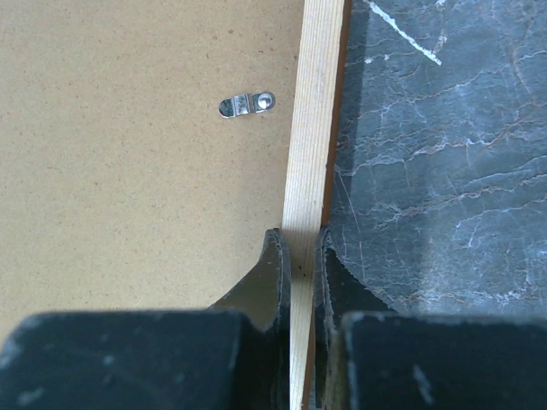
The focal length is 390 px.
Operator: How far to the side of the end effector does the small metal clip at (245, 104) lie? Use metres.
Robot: Just about 0.024 metres to the left.
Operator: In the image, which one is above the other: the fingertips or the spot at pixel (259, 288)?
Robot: In the image, the fingertips are above the spot at pixel (259, 288).
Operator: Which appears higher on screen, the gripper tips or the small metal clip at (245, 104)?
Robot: In the picture, the small metal clip at (245, 104) appears higher than the gripper tips.
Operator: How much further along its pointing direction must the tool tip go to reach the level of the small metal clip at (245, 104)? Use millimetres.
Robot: 45 millimetres.
